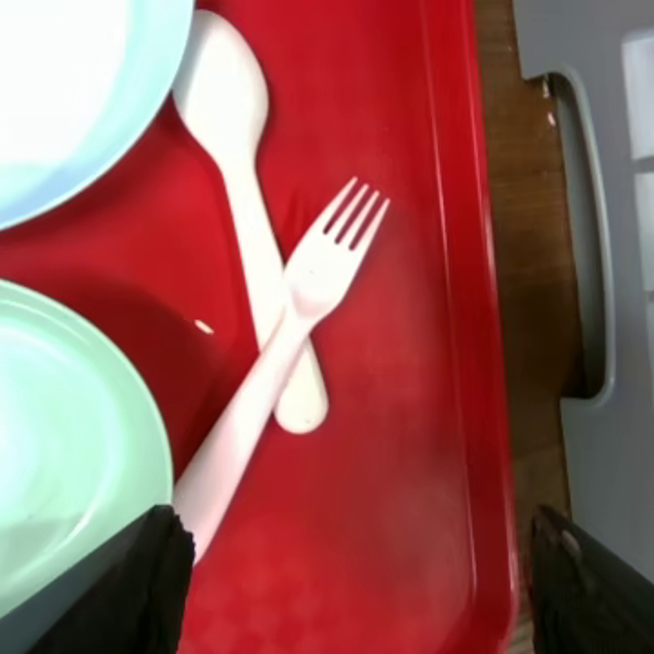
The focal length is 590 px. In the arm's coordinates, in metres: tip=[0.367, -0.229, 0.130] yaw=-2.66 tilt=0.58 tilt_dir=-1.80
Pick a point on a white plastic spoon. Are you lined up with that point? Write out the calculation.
White plastic spoon: pixel (218, 89)
Where the gripper would land: (217, 411)
Gap right in the image ≈ -0.001 m
Gap up in the image ≈ 0.113 m
Image right, in the arm's axes = (cos(yaw), sin(yaw)) = (cos(-2.66), sin(-2.66)) = (-0.886, -0.463)
Image up, in the arm's axes = (-sin(yaw), cos(yaw)) = (0.463, -0.886)
Move = gap right × image right + gap up × image up = -0.001 × (-0.886, -0.463) + 0.113 × (0.463, -0.886) = (0.053, -0.100) m
Target = tip + move = (0.367, -0.229) + (0.053, -0.100) = (0.420, -0.329) m
Length of the move = √(0.053² + (-0.100)²) = 0.113 m
Lined up (within 0.02 m)? 0.113 ≥ 0.02, so no
